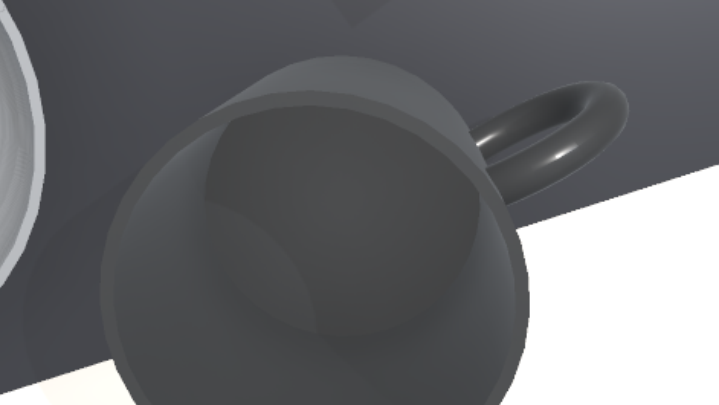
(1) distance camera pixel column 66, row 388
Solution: It's roughly 31.3 centimetres from the lens.
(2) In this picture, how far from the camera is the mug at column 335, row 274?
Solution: 29.3 centimetres or so.
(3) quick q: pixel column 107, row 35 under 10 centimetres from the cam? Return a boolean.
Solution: False
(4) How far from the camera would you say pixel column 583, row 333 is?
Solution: Roughly 30.0 centimetres.
